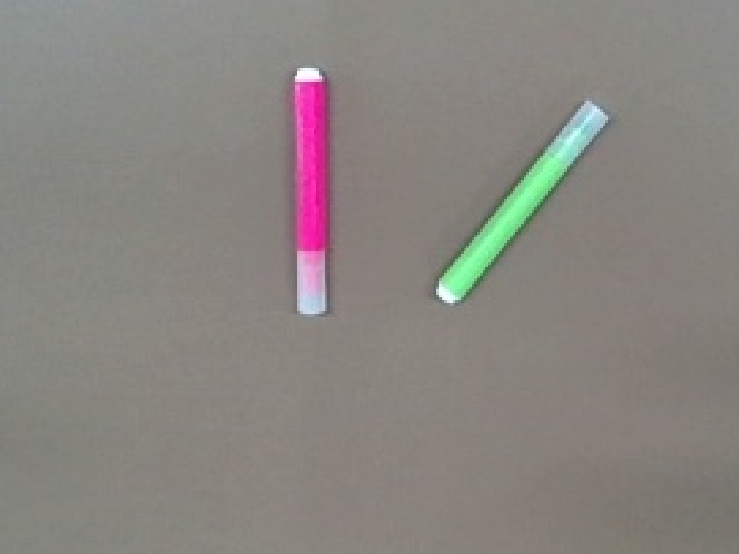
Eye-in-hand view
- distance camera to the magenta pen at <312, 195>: 58 cm
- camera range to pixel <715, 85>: 55 cm
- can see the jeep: No
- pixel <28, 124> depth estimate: 59 cm
